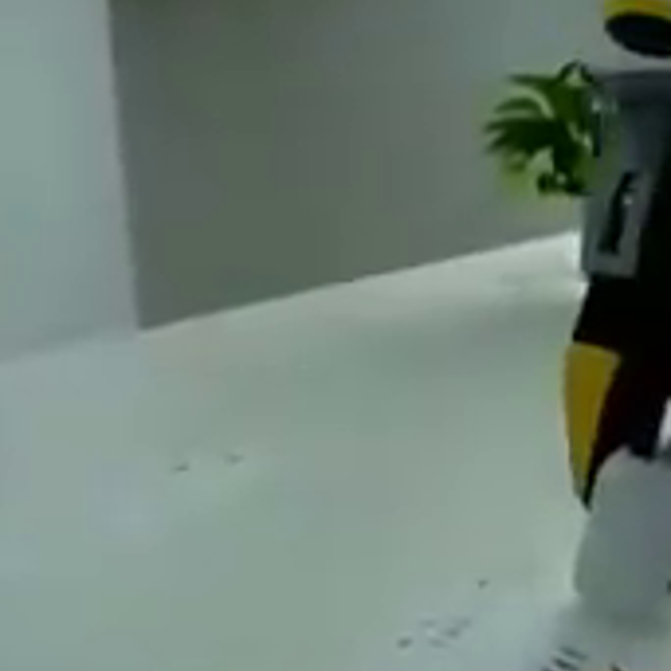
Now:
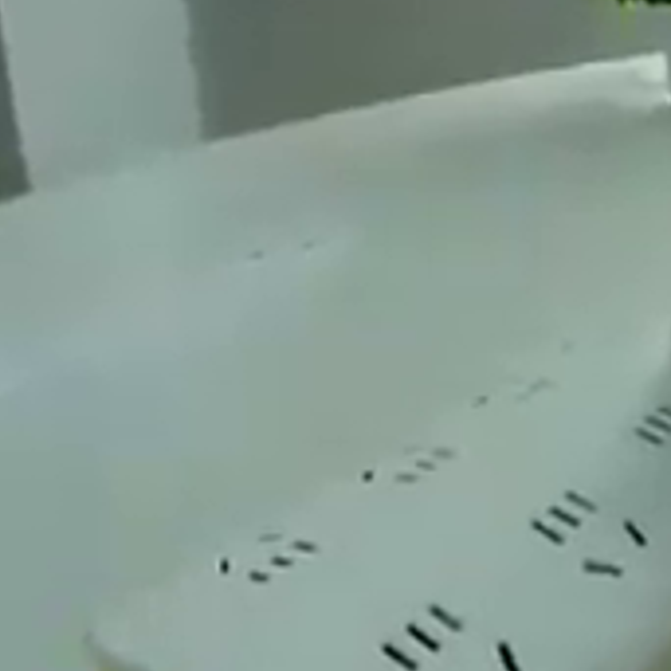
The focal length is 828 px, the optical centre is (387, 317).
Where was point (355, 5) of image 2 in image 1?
[286, 182]
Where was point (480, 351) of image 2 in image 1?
[401, 578]
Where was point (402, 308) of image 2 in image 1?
[328, 530]
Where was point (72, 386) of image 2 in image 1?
[17, 597]
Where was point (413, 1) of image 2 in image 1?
[344, 179]
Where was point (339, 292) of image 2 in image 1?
[268, 511]
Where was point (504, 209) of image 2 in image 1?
[426, 421]
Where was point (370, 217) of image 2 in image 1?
[298, 427]
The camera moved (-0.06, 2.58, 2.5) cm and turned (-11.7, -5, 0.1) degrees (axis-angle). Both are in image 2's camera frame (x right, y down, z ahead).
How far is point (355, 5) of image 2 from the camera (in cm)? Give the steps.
Same point in image 1: (286, 182)
Lens distortion: too large to triangulate
Depth: about 300.7 cm
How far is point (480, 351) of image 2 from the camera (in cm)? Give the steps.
Same point in image 1: (401, 578)
Lens distortion: too large to triangulate
Depth: about 32.5 cm
